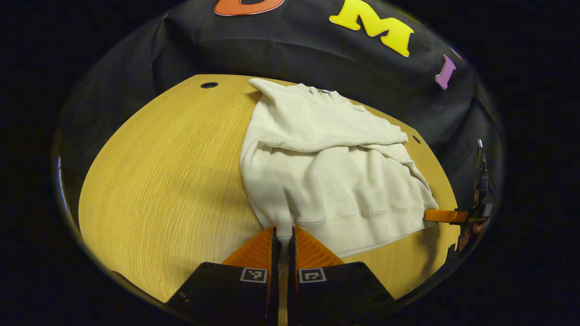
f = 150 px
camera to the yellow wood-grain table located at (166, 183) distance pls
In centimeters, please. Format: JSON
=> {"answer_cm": 13.9}
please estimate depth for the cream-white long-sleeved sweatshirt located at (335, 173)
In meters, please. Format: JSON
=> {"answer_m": 0.197}
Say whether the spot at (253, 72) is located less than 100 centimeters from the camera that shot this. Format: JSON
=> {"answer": true}
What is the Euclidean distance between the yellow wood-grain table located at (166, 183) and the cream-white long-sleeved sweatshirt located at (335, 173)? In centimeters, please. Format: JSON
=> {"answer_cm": 22.4}
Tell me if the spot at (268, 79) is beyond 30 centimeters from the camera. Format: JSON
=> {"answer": true}
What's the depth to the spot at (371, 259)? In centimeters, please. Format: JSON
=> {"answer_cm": 13.0}
